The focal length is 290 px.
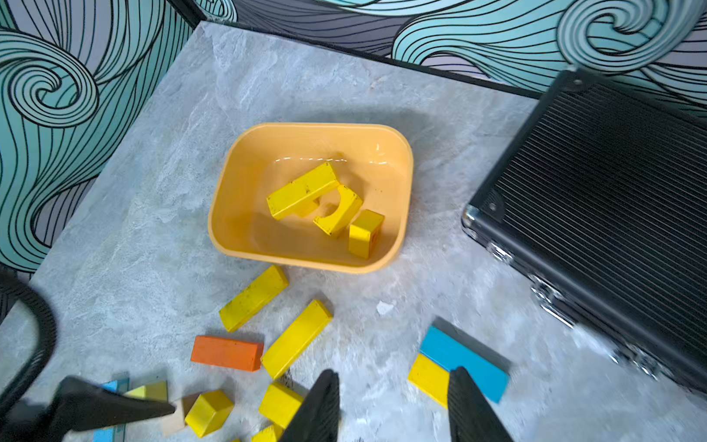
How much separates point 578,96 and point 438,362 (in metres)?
0.305

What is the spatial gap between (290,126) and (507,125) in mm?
285

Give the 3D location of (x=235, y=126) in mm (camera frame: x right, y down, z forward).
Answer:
(-185, -141, 488)

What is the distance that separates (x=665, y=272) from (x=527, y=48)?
274mm

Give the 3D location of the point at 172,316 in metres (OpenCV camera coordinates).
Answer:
(-0.238, 0.118, 0.419)

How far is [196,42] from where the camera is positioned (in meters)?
0.579

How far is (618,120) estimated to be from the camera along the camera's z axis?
10.66 inches

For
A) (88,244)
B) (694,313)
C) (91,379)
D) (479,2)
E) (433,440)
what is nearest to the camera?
(694,313)

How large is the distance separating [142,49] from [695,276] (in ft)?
2.748

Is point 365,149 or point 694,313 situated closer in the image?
point 694,313

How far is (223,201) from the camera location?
399 millimetres

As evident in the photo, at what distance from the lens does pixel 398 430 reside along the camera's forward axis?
306 mm

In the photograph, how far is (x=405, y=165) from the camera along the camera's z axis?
344 millimetres

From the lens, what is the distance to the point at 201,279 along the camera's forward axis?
42.3 centimetres

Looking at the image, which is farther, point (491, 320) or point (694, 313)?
point (491, 320)

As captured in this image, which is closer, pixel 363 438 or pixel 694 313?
pixel 694 313

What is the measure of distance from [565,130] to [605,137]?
37 millimetres

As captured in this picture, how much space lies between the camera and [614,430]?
0.252 meters

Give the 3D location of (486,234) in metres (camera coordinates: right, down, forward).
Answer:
(0.134, 0.012, 0.280)

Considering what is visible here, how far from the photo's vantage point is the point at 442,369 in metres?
0.298

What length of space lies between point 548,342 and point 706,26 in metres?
0.322

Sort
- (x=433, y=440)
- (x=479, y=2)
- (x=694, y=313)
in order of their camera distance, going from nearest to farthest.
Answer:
(x=694, y=313), (x=433, y=440), (x=479, y=2)

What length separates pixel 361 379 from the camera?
1.084 ft
